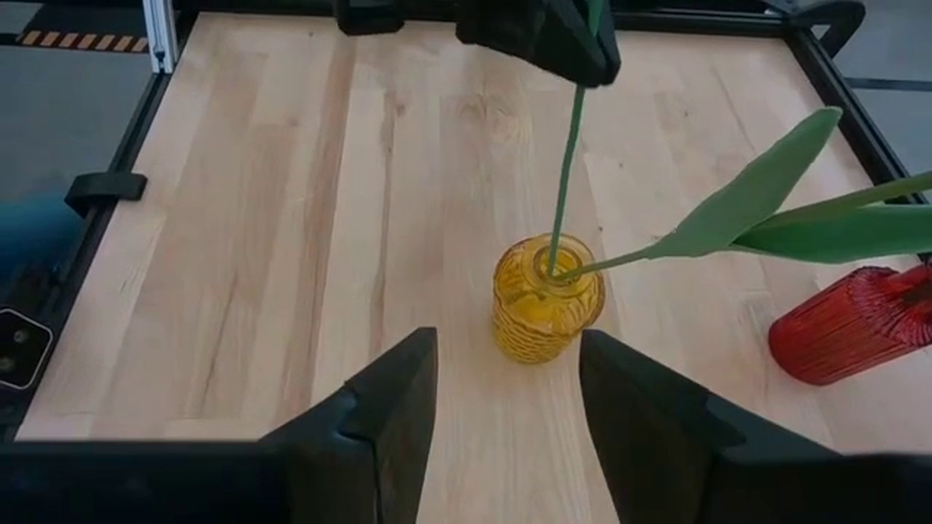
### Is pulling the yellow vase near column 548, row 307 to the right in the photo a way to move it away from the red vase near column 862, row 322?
no

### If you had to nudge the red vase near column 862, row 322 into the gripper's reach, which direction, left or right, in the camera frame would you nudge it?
left

